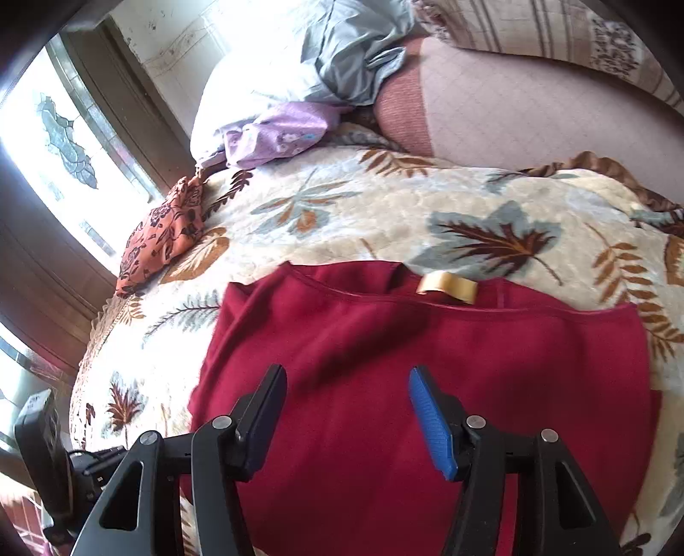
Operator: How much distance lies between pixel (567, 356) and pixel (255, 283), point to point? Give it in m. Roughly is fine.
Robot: 0.30 m
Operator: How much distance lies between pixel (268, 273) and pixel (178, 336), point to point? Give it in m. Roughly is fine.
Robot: 0.15 m
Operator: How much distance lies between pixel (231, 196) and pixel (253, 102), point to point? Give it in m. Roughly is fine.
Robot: 0.21 m
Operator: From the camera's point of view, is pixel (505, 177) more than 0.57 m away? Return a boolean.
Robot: False
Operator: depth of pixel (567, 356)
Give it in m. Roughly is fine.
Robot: 0.14 m
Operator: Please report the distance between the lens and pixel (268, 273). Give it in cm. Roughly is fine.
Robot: 29 cm
